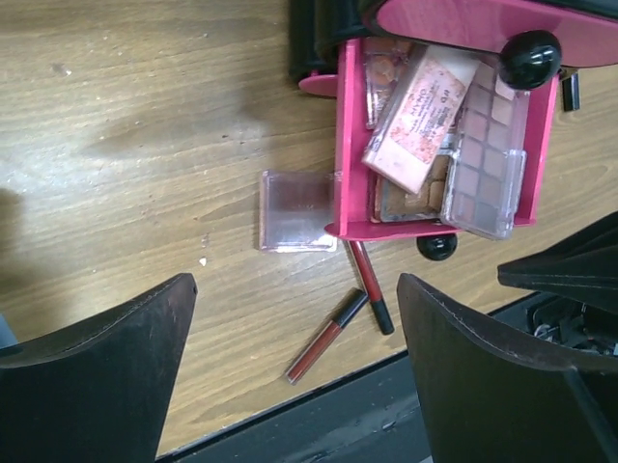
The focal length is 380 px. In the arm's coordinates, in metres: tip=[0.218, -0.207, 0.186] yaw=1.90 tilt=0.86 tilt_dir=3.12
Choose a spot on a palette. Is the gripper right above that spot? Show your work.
Palette: pixel (486, 173)
Where the gripper would land: (227, 243)
Gap right in the picture ≈ 0.169 m
Gap up in the picture ≈ 0.053 m
Picture right, in the arm's axes = (cos(yaw), sin(yaw)) = (cos(1.90), sin(1.90)) = (-0.323, 0.946)
Picture up, in the arm's axes = (-sin(yaw), cos(yaw)) = (-0.946, -0.323)
Move = gap right × picture right + gap up × picture up = 0.169 × (-0.323, 0.946) + 0.053 × (-0.946, -0.323) = (-0.105, 0.143) m
Goal = tip + move = (0.218, -0.207) + (-0.105, 0.143) = (0.113, -0.064) m
Distance to move = √((-0.105)² + 0.143²) = 0.177 m
Lined up (within 0.02 m)? 0.177 ≥ 0.02, so no
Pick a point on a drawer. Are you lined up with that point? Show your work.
Drawer: pixel (351, 224)
Where the gripper would land: (227, 243)
Gap right in the picture ≈ 0.076 m
Gap up in the picture ≈ 0.017 m
Picture right, in the arm's axes = (cos(yaw), sin(yaw)) = (cos(1.90), sin(1.90)) = (-0.323, 0.946)
Picture up, in the arm's axes = (-sin(yaw), cos(yaw)) = (-0.946, -0.323)
Move = gap right × picture right + gap up × picture up = 0.076 × (-0.323, 0.946) + 0.017 × (-0.946, -0.323) = (-0.041, 0.066) m
Goal = tip + move = (0.218, -0.207) + (-0.041, 0.066) = (0.177, -0.141) m
Distance to move = √((-0.041)² + 0.066²) = 0.078 m
Lined up (within 0.02 m)? 0.078 ≥ 0.02, so no
